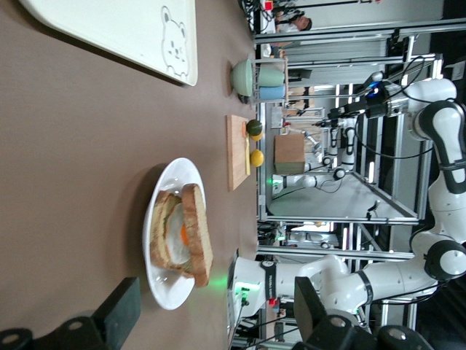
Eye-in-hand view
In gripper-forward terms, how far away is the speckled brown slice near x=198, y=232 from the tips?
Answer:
0.217 m
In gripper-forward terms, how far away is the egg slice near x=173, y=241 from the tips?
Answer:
0.235 m
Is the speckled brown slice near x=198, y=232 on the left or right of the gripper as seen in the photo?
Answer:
left
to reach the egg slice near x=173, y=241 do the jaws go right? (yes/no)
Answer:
no
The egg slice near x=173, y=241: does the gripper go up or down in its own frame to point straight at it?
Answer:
down
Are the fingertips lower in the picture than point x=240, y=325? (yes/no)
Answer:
no
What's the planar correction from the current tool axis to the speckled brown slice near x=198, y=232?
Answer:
0.040 m to the left, 0.030 m down
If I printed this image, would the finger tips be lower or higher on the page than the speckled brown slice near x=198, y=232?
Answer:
lower
